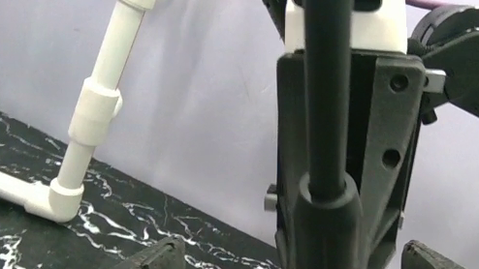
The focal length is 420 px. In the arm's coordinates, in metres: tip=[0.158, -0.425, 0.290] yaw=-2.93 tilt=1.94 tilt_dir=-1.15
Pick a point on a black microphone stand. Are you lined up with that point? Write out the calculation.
Black microphone stand: pixel (327, 203)
Going straight down, the gripper lands at: (291, 247)
Error right in the image ~ 0.000 m
Error up in the image ~ -0.008 m (measured parallel to the ground, though from here the point appears above the landing spot)
Image right, in the arm's axes = (cos(yaw), sin(yaw)) = (cos(-2.93), sin(-2.93)) = (-0.978, -0.210)
Image up, in the arm's axes = (-sin(yaw), cos(yaw)) = (0.210, -0.978)
Move = error right * image right + error up * image up = 0.000 * (-0.978, -0.210) + (-0.008) * (0.210, -0.978) = (-0.002, 0.008) m
Goal = tip + move = (0.158, -0.425) + (-0.002, 0.008) = (0.156, -0.417) m
Distance to move = sqrt((-0.002)**2 + 0.008**2) = 0.008 m
Lined up (within 0.02 m)? 0.008 < 0.02, so yes
